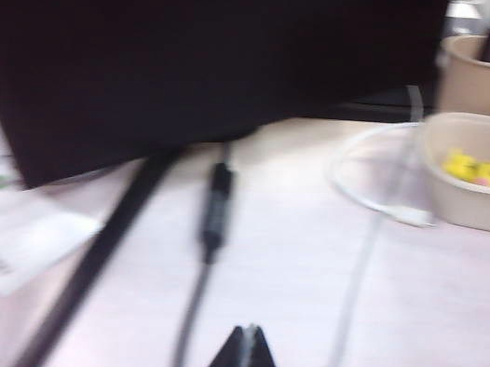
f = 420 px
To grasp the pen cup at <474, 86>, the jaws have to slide right.
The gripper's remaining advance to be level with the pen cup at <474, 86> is 11.4 in.
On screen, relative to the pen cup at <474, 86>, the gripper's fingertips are lower.
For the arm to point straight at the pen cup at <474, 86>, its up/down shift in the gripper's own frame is 1.3 in down.
